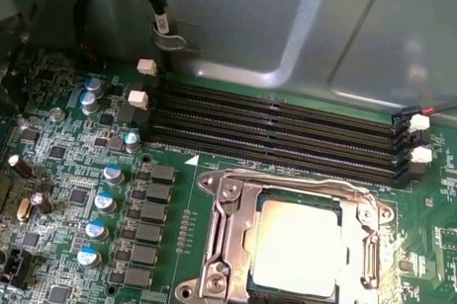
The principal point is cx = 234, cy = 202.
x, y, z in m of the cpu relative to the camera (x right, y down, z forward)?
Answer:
(0.031, 0.021, 0.181)
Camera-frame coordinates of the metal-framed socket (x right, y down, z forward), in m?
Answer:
(-0.008, 0.025, 0.177)
